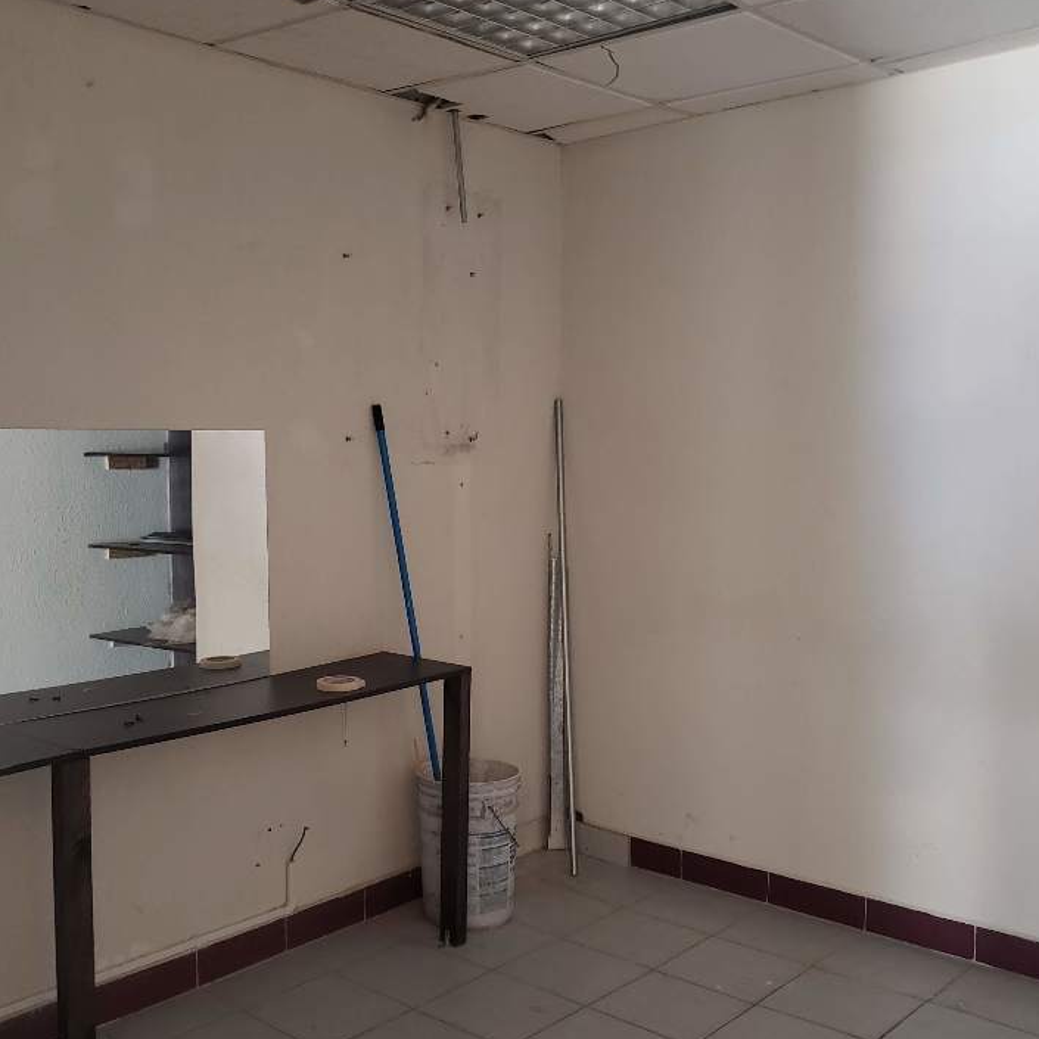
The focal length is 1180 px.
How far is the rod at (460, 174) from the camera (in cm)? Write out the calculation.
Opposite edges: (454, 110), (464, 224)
Actual span ≈ 34.9 cm
Apparent span = sqrt((464 - 454)^2 + (224 - 110)^2) = 114 px
Depth = focal length * actual span / apparent span = 1180 * 34.9 / 114 = 361.2 cm
